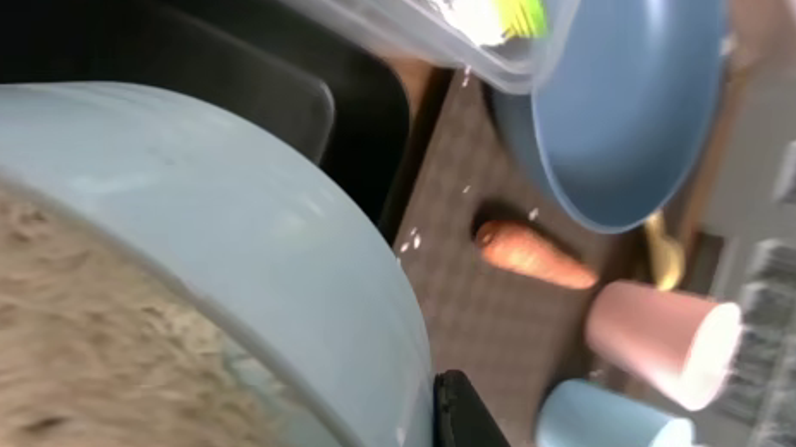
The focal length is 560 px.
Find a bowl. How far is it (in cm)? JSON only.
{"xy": [215, 207], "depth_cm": 7.1}
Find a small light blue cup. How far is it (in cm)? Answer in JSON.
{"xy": [619, 446], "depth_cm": 35.1}
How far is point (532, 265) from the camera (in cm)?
32.2
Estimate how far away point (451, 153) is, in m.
0.30
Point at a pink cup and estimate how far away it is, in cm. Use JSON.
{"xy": [666, 334], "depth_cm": 36.6}
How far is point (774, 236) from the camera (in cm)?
48.6
